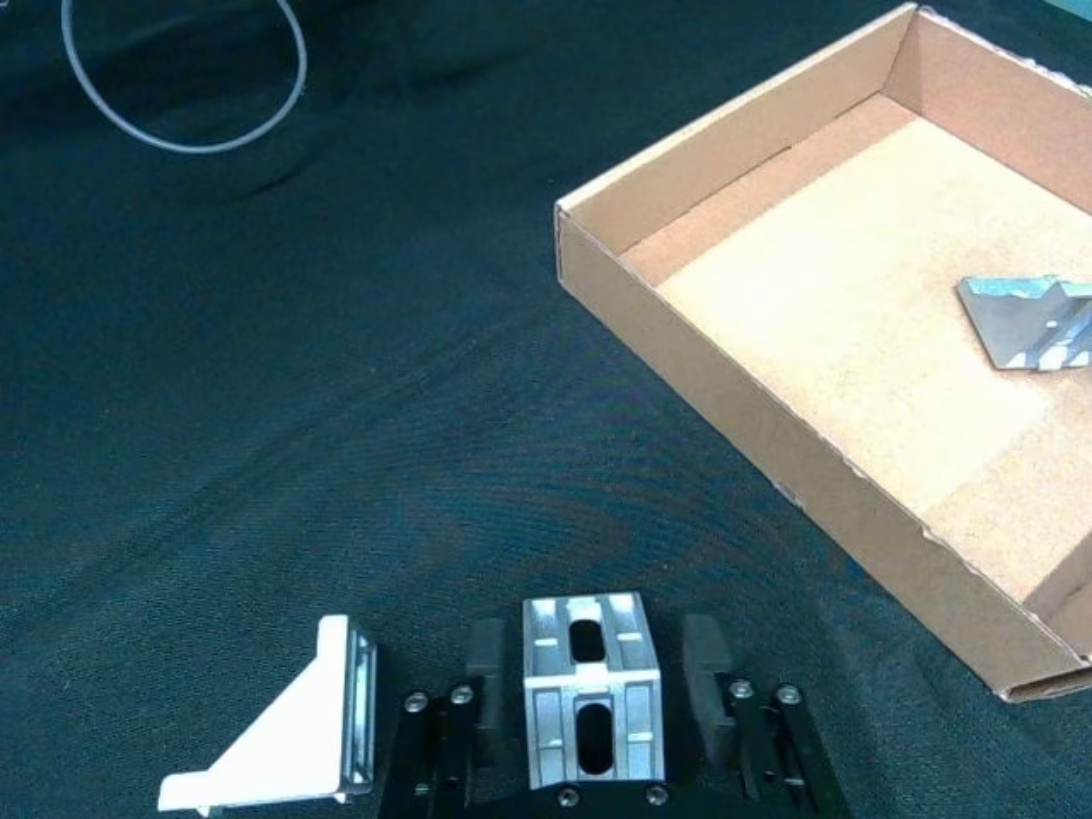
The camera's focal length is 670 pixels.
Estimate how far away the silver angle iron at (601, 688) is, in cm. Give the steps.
True span ≈ 3.3 cm
Opposite edges: (525, 694), (661, 685)
Span in the image = √((661 - 525)² + (694 - 685)²) = 136 px
Distance from the camera = focal length × true span / span in the image = 670 × 3.3 / 136 = 16.3 cm
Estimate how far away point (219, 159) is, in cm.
30.7
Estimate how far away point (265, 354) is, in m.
0.251
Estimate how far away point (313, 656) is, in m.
0.196
